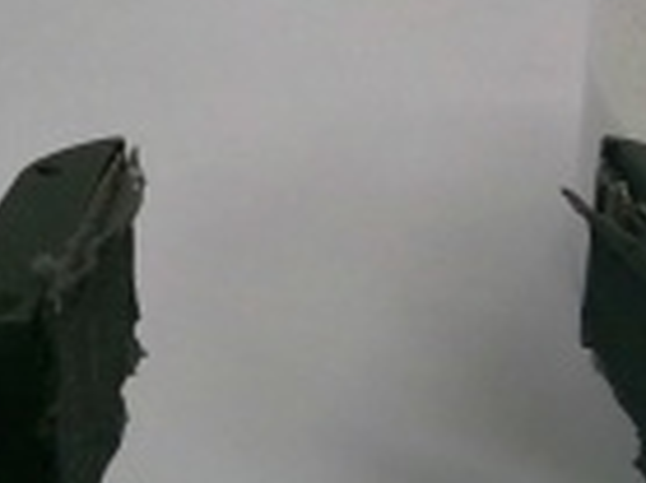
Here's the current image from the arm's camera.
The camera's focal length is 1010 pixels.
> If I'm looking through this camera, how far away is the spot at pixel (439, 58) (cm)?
Around 19.9 cm
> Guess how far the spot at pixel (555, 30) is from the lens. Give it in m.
Around 0.201 m
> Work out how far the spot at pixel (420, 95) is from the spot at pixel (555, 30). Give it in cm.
Around 3.2 cm
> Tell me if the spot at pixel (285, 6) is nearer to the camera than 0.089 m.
No
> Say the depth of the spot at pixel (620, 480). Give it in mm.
Around 139 mm
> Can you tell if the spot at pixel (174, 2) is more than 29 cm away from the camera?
No
